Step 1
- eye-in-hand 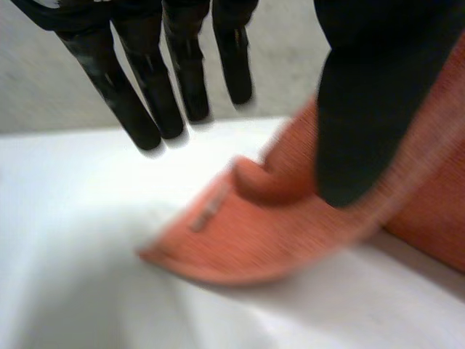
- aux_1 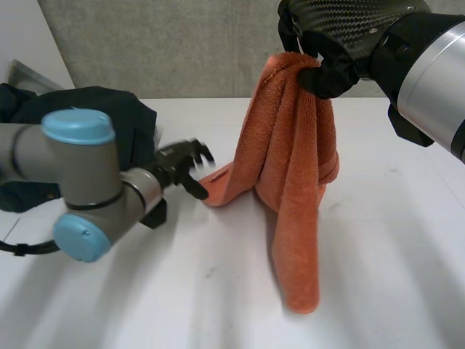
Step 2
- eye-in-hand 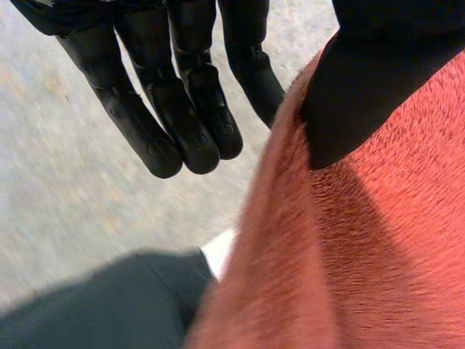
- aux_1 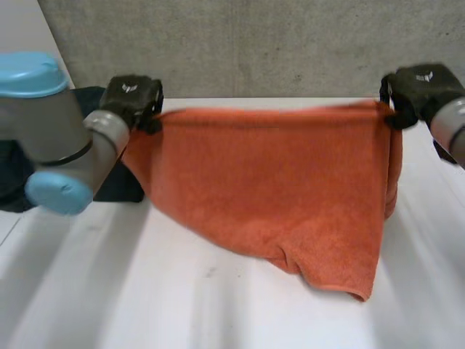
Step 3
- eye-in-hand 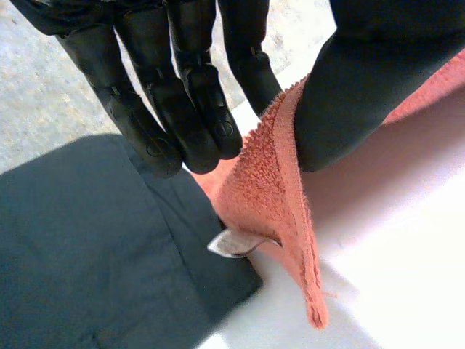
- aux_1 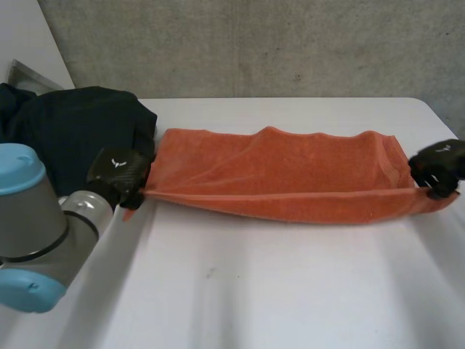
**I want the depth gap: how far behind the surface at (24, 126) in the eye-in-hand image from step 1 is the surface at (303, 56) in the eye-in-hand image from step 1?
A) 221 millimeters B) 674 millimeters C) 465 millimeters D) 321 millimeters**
A

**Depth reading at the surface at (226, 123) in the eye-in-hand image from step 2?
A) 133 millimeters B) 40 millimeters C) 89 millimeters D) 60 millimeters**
A

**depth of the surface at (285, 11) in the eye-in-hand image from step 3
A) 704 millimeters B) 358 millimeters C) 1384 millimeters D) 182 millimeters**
A

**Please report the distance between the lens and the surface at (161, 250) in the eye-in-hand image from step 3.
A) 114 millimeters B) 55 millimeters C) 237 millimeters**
C

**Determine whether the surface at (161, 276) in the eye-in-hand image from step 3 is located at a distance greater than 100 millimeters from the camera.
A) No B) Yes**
B

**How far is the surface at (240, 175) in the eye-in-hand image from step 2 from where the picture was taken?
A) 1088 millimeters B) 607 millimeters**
B

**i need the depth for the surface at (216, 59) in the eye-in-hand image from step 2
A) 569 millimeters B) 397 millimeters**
A

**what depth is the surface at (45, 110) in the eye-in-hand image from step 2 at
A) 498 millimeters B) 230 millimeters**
A

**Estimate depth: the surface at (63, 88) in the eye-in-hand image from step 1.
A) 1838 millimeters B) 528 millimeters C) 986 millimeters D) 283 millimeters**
B

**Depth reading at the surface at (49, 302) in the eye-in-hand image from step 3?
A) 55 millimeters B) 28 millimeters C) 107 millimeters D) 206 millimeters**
D

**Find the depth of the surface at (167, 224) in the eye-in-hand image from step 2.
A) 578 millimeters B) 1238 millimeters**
A

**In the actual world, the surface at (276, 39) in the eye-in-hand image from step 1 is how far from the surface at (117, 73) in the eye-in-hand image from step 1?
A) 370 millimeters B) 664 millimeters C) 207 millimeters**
B

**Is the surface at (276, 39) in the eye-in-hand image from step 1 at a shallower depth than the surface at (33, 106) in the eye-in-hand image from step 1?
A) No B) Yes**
A

